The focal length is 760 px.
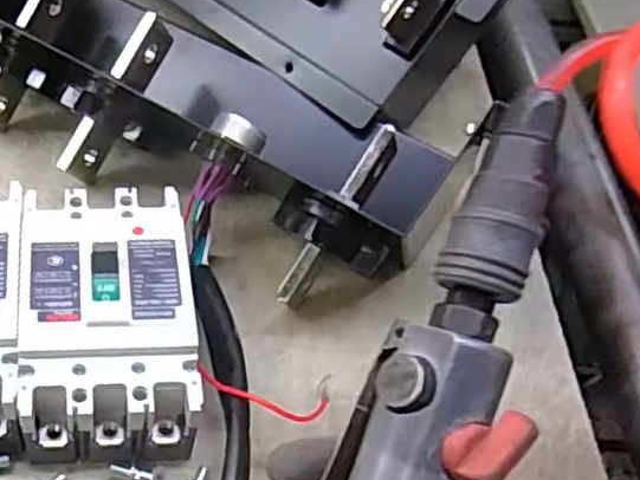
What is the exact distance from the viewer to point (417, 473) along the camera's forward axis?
25.9 cm

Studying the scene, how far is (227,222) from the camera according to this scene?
1.707 ft

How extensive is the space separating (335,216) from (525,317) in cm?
15.4

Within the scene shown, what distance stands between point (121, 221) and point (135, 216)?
0.033 ft

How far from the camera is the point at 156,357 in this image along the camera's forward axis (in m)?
0.375

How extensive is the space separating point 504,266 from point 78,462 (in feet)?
0.795

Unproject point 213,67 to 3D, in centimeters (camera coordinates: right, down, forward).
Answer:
(-8.2, -12.8, 57.7)

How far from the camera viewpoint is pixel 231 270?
19.65 inches

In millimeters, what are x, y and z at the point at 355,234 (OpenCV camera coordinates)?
(16, -2, 454)

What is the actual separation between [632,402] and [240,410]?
0.282 metres

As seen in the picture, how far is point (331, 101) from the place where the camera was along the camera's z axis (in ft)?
1.803

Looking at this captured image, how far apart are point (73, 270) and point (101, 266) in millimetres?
16

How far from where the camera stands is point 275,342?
18.63 inches

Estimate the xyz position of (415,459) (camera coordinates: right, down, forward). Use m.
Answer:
(0.029, 0.073, 0.262)

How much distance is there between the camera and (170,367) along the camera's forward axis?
374 mm

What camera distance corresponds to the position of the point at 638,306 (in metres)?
0.568

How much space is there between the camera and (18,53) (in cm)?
50.3
